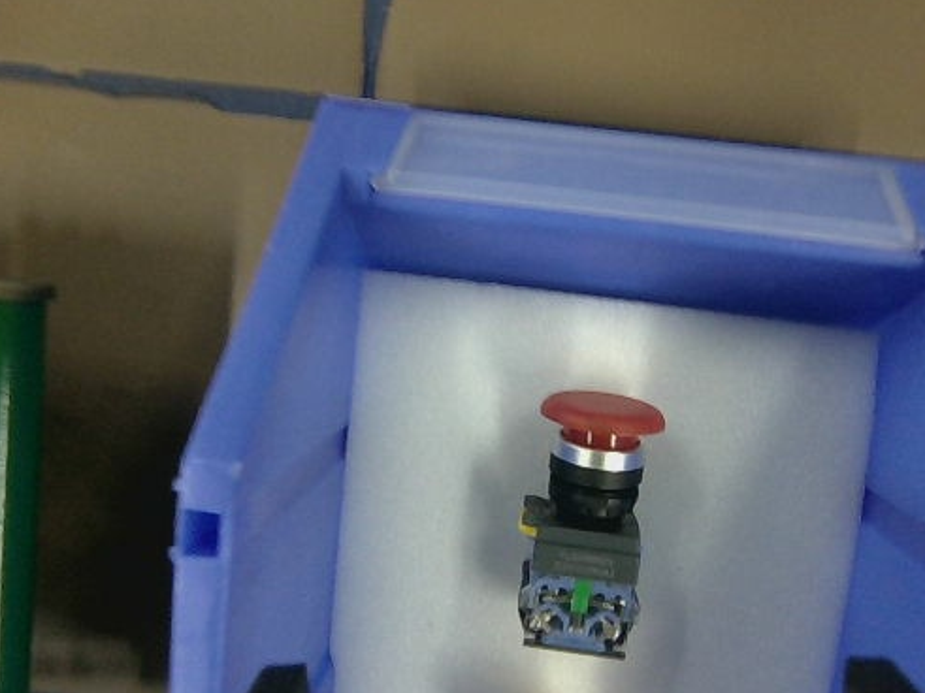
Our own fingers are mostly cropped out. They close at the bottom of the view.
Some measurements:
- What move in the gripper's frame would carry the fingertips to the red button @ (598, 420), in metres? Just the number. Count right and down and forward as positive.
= [0.015, -0.030, 0.103]
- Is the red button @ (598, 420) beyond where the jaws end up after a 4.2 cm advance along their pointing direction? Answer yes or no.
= yes
